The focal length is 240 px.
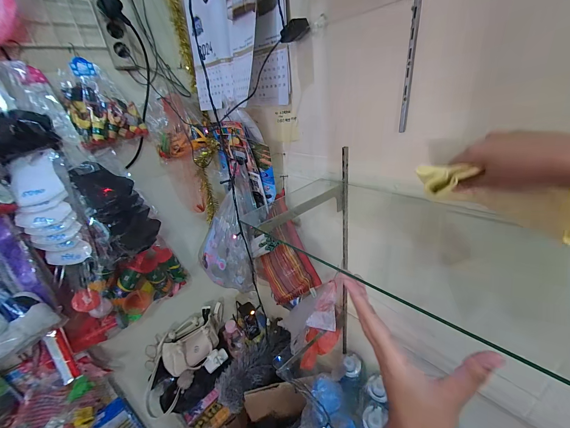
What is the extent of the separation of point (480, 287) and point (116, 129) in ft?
3.12

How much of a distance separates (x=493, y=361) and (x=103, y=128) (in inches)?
34.50

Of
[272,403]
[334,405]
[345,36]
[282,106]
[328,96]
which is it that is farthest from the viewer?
[272,403]

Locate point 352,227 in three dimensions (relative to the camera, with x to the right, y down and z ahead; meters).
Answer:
(0.168, 0.034, 0.601)

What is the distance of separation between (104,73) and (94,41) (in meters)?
0.08

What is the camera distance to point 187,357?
0.99m

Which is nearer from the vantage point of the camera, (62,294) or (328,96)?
(328,96)

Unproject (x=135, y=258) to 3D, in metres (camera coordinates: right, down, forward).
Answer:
(-0.450, 0.134, 0.724)

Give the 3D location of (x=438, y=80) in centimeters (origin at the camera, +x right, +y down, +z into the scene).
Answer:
(23.3, -20.3, 36.5)

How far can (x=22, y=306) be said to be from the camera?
1.899 feet

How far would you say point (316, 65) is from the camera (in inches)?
19.79

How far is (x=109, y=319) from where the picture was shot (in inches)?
28.33

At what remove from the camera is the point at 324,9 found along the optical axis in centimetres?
45.4

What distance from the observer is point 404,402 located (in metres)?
0.22

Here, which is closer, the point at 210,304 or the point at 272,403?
the point at 272,403

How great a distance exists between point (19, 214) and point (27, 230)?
52 mm

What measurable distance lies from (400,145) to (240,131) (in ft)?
1.38

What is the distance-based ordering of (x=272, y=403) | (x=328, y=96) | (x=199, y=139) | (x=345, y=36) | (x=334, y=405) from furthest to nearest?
1. (x=272, y=403)
2. (x=199, y=139)
3. (x=334, y=405)
4. (x=328, y=96)
5. (x=345, y=36)

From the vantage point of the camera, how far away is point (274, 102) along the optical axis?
2.040 ft

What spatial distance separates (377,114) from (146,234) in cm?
70.7

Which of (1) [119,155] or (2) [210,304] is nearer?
(1) [119,155]

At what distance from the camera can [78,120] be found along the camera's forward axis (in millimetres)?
622

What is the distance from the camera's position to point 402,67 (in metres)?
0.39
